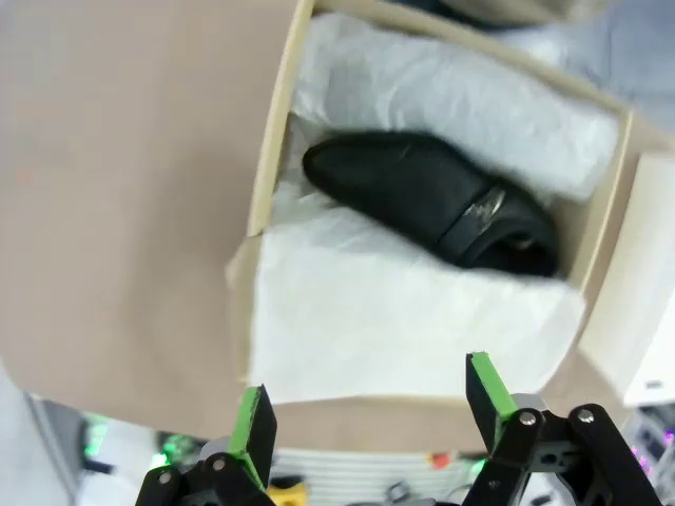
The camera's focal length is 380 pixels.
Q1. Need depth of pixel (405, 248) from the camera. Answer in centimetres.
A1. 32.7 centimetres

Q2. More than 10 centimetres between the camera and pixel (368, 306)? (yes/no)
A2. yes

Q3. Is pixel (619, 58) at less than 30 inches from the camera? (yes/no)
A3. no

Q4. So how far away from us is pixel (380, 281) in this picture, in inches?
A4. 12.6 inches

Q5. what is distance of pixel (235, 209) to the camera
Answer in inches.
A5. 15.8 inches

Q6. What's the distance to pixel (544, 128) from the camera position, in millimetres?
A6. 275 millimetres

